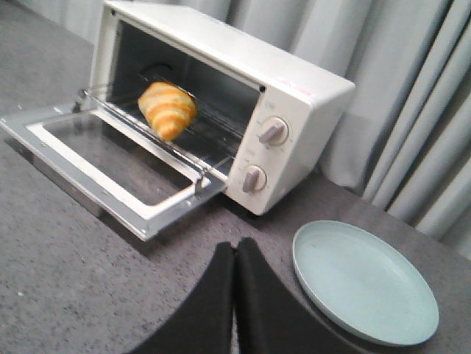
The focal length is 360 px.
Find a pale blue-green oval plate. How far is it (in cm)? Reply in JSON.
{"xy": [358, 280], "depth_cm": 49.1}
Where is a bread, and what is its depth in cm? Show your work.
Position in the image: (167, 107)
Endpoints: (149, 125), (183, 91)
Size in pixels = sqrt((183 - 149)^2 + (125 - 91)^2) = 48 px
True size: about 7.3 cm
Depth = focal length * true size / size in pixels = 360 * 7.3 / 48 = 54.8 cm
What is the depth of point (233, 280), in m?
0.09
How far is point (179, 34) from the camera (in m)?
0.50
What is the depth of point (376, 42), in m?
0.64
